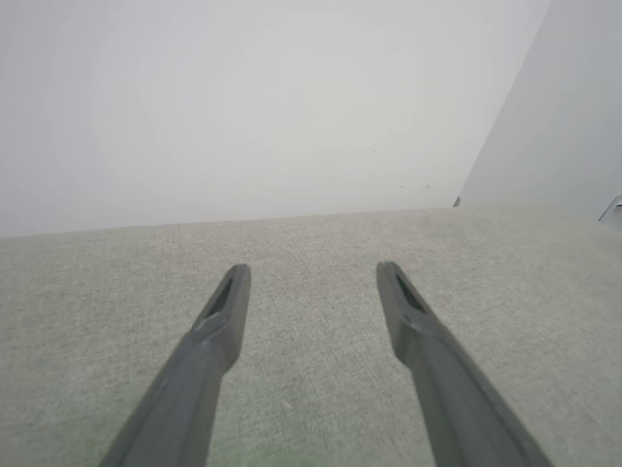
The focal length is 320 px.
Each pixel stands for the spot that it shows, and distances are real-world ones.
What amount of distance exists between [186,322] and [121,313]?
3.7 cm

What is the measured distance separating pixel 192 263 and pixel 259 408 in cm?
11.2

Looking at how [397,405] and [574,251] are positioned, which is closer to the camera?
[397,405]

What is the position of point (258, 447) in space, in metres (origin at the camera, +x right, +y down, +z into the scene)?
(-0.023, 0.092, 0.138)

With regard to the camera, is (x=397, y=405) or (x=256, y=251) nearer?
(x=397, y=405)

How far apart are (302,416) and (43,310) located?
15.5 centimetres

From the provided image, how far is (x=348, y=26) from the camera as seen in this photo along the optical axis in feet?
1.188

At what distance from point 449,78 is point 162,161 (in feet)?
1.385

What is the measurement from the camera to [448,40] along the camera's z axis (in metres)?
0.430

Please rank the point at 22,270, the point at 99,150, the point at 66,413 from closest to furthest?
the point at 66,413 → the point at 22,270 → the point at 99,150

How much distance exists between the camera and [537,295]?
0.821ft

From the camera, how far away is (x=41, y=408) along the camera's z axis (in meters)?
0.136

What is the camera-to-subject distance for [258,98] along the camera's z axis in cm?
36.7

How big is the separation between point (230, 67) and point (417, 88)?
0.271 metres

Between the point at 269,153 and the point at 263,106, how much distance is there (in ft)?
0.198

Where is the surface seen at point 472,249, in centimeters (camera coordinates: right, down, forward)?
(15.0, 1.4, 29.5)

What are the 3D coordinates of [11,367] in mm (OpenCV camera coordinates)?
(-144, 65, 148)

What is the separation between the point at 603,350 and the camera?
21.3 cm

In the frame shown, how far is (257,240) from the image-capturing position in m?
0.256

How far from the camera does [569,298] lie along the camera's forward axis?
0.842 ft

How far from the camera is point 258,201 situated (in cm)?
44.1

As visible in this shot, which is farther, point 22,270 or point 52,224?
point 52,224

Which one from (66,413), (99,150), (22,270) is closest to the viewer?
(66,413)
